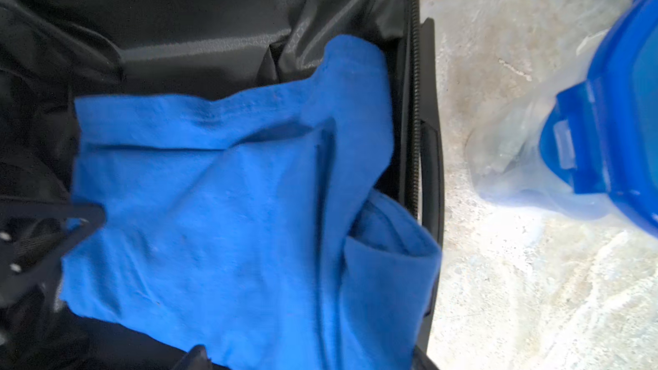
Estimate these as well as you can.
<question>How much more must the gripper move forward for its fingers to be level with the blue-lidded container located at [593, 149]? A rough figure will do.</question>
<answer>Roughly 1in ahead of the tips.</answer>
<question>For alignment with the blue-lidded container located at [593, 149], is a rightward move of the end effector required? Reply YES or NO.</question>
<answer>YES.</answer>
